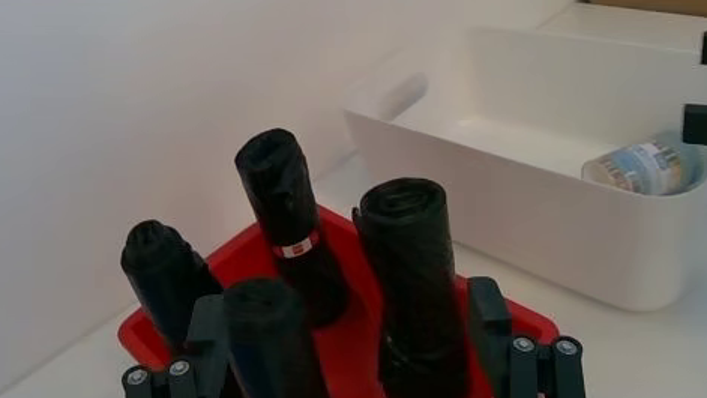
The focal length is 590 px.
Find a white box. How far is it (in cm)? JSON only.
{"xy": [491, 113], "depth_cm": 63.9}
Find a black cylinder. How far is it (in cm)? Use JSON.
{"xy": [270, 164], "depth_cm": 38.1}
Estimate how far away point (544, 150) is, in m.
0.588
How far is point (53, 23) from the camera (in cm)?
42.9
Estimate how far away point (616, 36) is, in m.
0.790
